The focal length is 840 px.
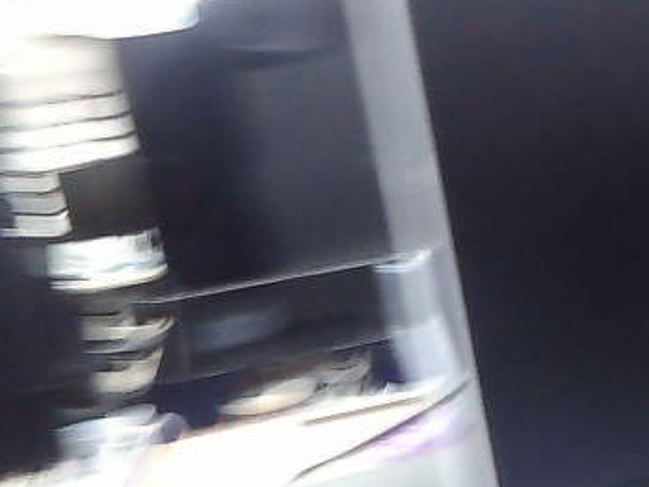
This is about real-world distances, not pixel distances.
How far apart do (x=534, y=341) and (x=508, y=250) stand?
0.050 metres

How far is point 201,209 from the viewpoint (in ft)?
2.336

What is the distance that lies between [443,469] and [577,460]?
0.553ft

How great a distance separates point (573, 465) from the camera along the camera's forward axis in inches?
17.45

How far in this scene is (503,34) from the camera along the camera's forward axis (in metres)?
0.416

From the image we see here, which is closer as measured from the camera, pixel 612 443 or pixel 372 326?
pixel 612 443

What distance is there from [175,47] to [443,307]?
14.92 inches

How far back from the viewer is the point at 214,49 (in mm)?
704

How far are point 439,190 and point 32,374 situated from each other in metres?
0.370

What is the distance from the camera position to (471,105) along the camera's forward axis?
0.417 meters

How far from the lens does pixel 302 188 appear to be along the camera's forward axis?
72.6 cm

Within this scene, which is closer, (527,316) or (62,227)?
(527,316)

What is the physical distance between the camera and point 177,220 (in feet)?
2.328

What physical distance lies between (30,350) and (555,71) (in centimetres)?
42.7

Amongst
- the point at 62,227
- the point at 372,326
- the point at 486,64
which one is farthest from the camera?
the point at 372,326

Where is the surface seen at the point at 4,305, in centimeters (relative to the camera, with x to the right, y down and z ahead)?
(-23.7, 4.6, 62.2)

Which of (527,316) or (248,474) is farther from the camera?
(248,474)

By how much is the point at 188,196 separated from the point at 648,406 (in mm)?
408

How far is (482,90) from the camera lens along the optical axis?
0.417 m

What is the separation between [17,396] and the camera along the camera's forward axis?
24.90 inches

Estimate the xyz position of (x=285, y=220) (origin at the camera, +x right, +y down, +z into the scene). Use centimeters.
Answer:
(-3.4, -2.0, 72.5)

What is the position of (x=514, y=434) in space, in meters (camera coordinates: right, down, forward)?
(0.099, 0.100, 0.436)

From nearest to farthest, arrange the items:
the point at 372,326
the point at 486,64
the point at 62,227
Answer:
the point at 486,64, the point at 62,227, the point at 372,326
